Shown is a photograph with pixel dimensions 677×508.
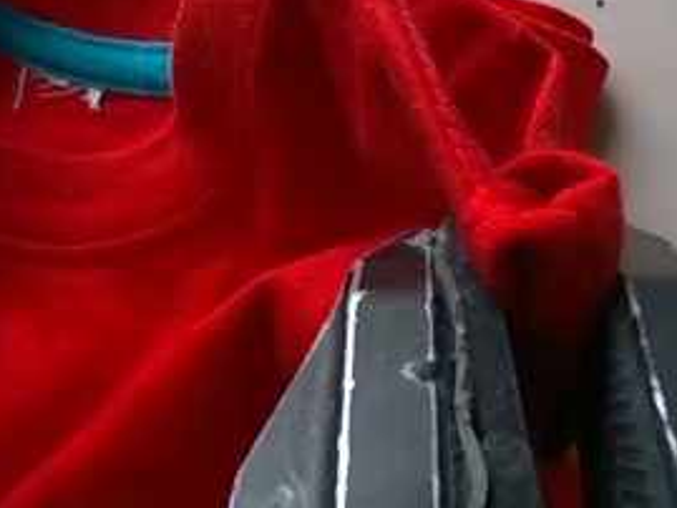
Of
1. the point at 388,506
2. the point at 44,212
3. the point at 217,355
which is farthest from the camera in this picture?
the point at 44,212

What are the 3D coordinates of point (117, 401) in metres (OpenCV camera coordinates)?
(-0.029, 0.019, 0.136)

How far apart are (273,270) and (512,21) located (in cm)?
4.5

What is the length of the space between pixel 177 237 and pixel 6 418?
3.6 cm

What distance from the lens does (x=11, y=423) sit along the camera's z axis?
0.493 feet

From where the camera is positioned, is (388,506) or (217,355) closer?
(388,506)

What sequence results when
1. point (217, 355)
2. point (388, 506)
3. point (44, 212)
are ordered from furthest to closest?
point (44, 212) > point (217, 355) > point (388, 506)

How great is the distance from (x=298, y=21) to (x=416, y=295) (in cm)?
5.6

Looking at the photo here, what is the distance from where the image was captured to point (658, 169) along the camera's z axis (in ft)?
0.460

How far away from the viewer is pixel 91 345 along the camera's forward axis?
0.153m

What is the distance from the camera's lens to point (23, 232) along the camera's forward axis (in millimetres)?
166

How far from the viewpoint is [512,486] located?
0.063 meters

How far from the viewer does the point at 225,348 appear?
0.419 feet

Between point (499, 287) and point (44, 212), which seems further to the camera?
point (44, 212)

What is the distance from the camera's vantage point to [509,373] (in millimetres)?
69

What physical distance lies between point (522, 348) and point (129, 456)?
0.232ft

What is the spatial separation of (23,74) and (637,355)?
5.70 inches

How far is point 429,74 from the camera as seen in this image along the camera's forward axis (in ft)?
0.308

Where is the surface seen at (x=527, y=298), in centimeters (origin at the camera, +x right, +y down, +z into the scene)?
(1.4, 0.3, 7.5)

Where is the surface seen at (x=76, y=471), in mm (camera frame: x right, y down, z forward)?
(-34, 28, 134)

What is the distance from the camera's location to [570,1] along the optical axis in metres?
0.159

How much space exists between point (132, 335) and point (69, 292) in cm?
1.5
